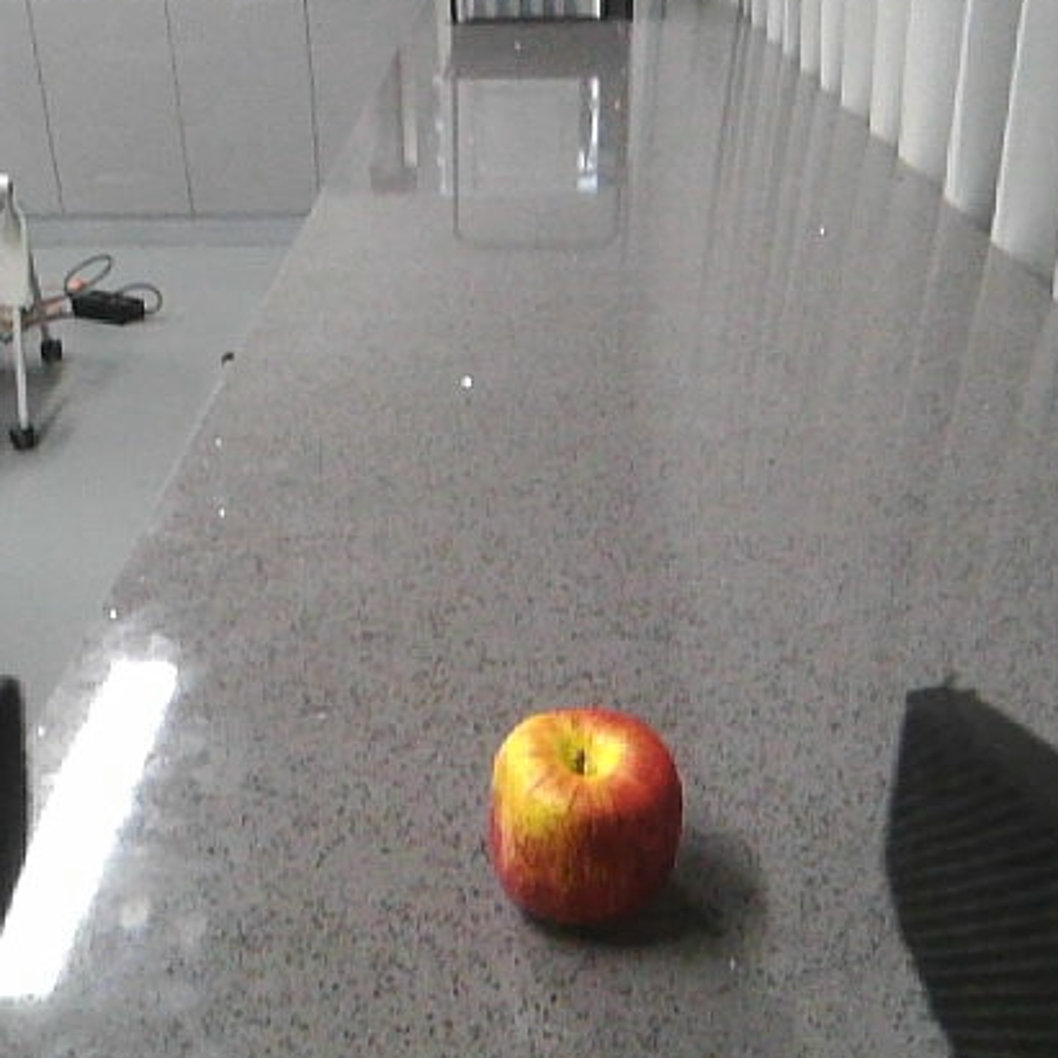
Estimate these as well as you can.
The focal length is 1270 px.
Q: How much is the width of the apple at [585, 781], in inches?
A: Probably around 2.6 inches.
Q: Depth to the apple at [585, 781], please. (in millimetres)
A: 443 millimetres, roughly.
